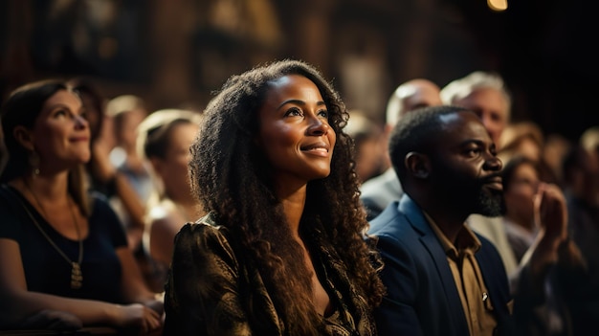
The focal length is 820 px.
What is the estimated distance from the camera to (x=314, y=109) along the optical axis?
9.30ft

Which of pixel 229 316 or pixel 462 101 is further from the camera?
pixel 462 101

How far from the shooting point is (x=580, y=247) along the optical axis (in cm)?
611

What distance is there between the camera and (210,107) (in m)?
2.87

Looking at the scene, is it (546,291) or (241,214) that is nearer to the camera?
(241,214)

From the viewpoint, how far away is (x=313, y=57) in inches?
524

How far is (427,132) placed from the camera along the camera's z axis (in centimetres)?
346

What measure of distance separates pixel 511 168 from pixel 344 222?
2815 millimetres

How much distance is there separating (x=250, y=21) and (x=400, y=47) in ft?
13.8

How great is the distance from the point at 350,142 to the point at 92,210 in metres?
1.40

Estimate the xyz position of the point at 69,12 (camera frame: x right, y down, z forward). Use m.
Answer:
(-2.53, -1.71, 9.02)

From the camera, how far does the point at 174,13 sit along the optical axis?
10.9 meters

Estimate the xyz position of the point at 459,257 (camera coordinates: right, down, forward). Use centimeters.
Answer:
(65, 37, 335)

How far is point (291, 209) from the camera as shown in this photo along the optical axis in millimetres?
2850

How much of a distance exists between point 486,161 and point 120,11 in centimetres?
744

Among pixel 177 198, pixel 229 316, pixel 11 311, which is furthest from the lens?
pixel 177 198

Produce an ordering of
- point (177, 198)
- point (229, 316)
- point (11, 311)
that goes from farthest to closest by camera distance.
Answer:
point (177, 198), point (11, 311), point (229, 316)

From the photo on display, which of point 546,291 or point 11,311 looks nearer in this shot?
point 11,311

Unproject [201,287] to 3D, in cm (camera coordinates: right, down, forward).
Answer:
(-30, 37, 251)

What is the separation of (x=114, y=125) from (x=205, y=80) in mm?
4695

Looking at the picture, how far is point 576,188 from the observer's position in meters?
7.05

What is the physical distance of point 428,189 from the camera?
11.2 feet

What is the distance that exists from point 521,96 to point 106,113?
581cm
